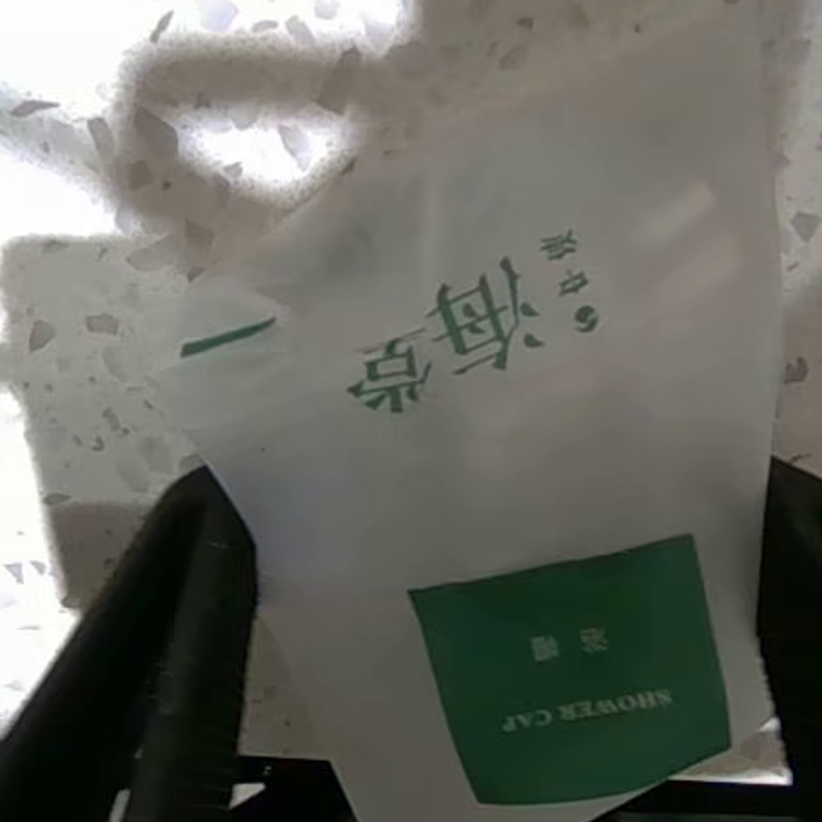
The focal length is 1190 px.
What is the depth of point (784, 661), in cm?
12.1
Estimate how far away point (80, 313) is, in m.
0.126
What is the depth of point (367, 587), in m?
0.130
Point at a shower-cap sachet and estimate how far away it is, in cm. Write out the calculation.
Position in the image: (516, 505)
Edge pixels: (429, 131), (681, 774)
Apparent size = sqrt((681 - 429)**2 + (774 - 131)**2) = 691 px
Actual size ~ 7.5 cm
Depth = focal length * actual size / apparent size = 1190 * 7.5 / 691 = 12.9 cm
